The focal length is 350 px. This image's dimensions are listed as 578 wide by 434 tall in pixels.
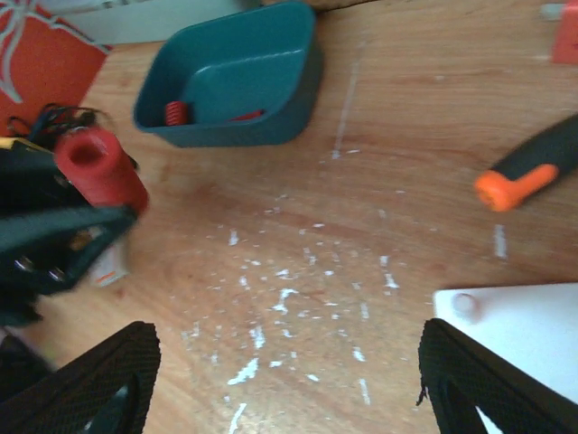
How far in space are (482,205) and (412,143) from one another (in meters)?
0.088

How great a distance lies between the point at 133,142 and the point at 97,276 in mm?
217

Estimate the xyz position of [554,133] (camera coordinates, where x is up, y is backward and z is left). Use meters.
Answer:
(0.059, -0.252, -0.195)

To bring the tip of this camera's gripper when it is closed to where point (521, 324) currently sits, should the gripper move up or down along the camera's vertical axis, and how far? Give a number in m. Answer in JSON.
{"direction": "down", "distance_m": 0.040}

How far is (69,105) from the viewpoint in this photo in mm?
706

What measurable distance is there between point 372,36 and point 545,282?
1.022 feet

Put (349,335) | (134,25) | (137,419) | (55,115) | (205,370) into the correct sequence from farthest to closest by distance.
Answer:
(55,115) > (134,25) > (205,370) > (349,335) > (137,419)

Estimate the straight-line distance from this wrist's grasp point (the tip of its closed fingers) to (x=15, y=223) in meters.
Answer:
0.156

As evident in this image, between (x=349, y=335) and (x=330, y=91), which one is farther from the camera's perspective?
(x=330, y=91)

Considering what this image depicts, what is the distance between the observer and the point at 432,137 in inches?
12.91

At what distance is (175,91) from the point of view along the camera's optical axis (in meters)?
0.506

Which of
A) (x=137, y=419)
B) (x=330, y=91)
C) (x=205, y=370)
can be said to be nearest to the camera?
(x=137, y=419)

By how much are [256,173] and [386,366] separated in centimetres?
24.3

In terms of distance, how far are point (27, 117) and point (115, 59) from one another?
196 millimetres

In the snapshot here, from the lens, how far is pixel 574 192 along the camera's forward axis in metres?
0.261

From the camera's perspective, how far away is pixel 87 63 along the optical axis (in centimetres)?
72.0

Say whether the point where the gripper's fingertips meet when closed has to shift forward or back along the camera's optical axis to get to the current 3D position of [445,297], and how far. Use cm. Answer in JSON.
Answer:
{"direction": "forward", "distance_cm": 16.6}

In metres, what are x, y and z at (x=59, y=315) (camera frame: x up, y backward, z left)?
(-0.137, -0.477, 0.312)

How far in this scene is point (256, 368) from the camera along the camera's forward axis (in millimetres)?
323

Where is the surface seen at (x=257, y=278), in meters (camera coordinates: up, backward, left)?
(-0.065, -0.357, 0.029)

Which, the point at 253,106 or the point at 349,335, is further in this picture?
the point at 253,106

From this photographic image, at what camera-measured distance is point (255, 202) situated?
1.296ft

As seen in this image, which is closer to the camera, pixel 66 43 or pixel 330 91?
pixel 330 91

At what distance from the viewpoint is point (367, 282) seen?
307 millimetres

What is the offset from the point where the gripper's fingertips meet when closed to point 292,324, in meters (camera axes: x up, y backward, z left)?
(-0.067, -0.228, -0.005)

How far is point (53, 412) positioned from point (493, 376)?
0.075 metres

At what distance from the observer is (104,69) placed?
2.236 feet
